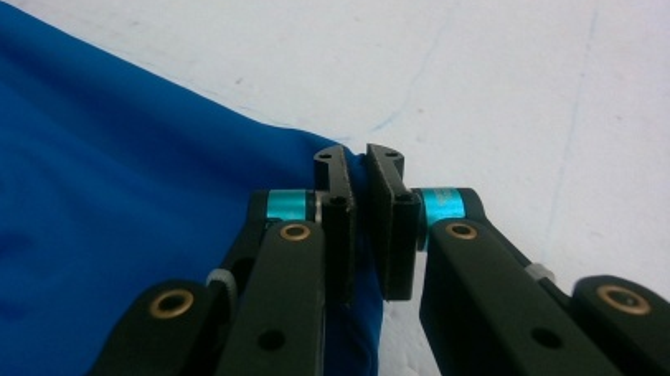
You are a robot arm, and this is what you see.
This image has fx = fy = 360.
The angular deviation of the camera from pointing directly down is 29 deg.
